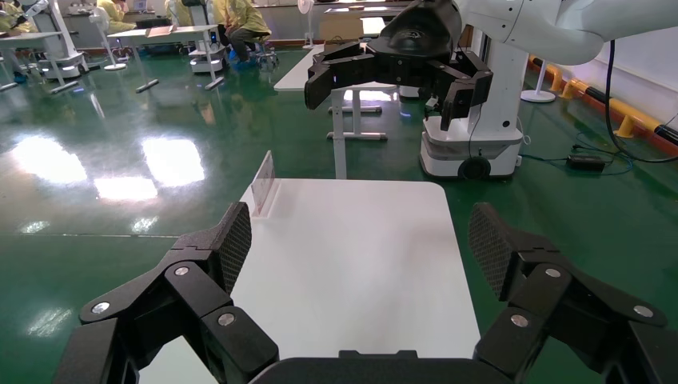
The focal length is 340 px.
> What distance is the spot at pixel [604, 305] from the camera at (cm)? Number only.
9.5
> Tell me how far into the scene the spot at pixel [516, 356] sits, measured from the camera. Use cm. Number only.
7.4
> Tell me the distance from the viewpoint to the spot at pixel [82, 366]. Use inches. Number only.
3.0
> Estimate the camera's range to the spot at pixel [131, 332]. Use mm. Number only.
95
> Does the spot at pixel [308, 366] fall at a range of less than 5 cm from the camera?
no
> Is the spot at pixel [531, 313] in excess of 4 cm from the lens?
yes
